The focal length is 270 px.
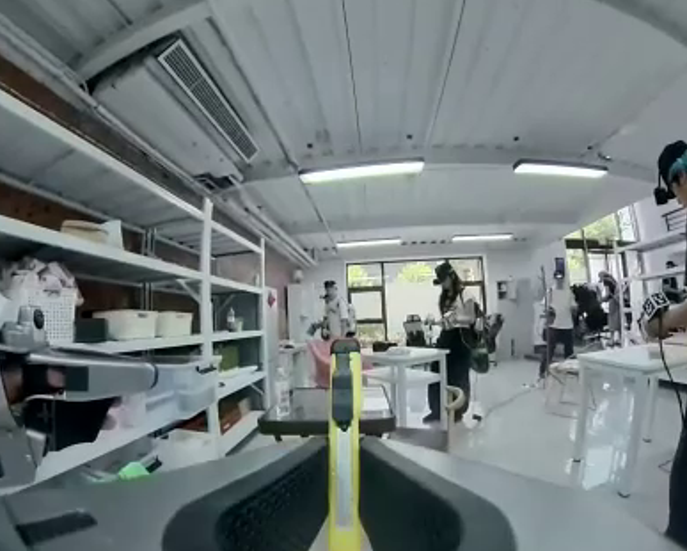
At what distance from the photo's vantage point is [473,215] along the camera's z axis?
444.2 cm

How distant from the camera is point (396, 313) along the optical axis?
4.848 meters

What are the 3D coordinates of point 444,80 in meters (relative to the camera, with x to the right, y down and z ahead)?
(0.791, -1.594, 1.905)

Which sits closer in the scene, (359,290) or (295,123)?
(295,123)

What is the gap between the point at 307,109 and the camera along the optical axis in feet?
7.427

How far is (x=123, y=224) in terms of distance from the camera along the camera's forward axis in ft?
5.577

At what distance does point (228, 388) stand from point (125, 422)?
1.022 meters

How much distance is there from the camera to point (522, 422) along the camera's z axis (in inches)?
83.14

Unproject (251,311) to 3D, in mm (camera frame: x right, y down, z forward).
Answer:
(-981, 370, 2747)

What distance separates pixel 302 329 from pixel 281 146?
3.119 meters

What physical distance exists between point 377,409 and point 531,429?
1.937m

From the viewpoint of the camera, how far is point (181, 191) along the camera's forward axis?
2.514m

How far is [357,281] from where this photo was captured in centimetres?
497.2

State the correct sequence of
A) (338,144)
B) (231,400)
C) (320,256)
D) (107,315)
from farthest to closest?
(320,256), (338,144), (231,400), (107,315)

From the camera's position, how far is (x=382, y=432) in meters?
1.018

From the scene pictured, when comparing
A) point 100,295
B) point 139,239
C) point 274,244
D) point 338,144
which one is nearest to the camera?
point 100,295

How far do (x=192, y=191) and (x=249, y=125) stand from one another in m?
0.899

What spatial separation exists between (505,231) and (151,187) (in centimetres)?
525.6

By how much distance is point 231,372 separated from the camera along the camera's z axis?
2232 mm

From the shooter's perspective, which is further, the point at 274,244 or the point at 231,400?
the point at 274,244

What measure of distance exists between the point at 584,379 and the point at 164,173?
3.809 m

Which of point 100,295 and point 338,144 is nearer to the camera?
point 100,295

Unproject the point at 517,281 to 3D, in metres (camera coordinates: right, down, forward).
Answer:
(3.403, 0.037, 4.725)
